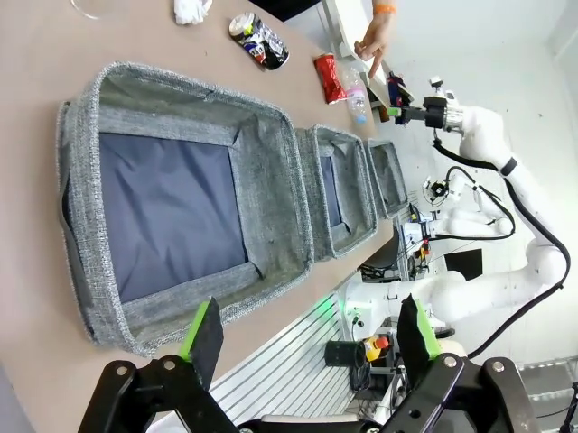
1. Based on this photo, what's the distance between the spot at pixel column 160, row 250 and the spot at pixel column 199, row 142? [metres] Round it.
0.14 meters
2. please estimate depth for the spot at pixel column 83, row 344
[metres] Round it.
0.23 meters
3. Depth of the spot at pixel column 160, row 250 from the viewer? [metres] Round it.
0.32 meters
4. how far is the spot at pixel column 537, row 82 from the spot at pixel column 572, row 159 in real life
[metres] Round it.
0.91 meters
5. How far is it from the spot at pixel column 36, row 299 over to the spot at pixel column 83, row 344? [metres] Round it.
0.06 meters
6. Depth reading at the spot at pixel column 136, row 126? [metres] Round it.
0.30 meters
